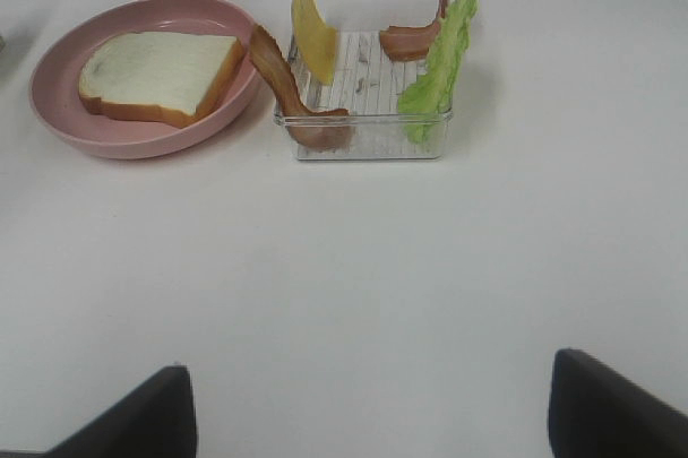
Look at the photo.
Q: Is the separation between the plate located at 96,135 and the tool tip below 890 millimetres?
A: yep
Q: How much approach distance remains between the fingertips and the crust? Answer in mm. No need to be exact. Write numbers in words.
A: three hundred ninety millimetres
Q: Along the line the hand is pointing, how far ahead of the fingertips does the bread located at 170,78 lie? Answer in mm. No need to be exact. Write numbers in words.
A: four hundred eight millimetres
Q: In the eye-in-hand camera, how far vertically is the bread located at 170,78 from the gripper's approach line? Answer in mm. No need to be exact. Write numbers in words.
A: up by thirty-six millimetres
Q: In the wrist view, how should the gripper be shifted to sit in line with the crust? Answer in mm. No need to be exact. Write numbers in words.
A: left by one hundred ninety-three millimetres, up by ten millimetres
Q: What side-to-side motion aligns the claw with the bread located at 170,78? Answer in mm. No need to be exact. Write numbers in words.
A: left by one hundred fifty-five millimetres
